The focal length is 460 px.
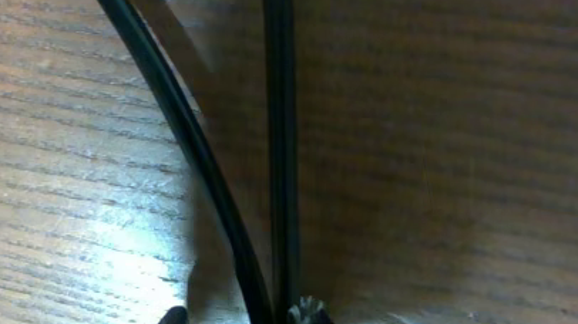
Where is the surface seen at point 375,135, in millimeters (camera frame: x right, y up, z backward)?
(15, 5, -85)

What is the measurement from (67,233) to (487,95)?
0.281ft

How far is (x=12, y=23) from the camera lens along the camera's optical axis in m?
0.083

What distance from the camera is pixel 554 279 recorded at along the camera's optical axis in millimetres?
89

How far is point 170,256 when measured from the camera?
0.094 metres

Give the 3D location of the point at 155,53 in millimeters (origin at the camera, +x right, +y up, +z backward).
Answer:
(-24, 20, -82)

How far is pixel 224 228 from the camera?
0.091 m

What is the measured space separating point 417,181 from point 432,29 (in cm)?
2.6

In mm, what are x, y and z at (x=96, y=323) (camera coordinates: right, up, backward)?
(-44, -37, -100)

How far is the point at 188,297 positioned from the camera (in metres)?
0.096

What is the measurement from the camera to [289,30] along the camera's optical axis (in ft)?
0.263

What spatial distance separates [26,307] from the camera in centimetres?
10.0

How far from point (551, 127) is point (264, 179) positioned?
0.049m

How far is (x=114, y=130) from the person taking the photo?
0.287ft

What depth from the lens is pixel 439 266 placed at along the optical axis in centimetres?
9.0

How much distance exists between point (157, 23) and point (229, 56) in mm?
14
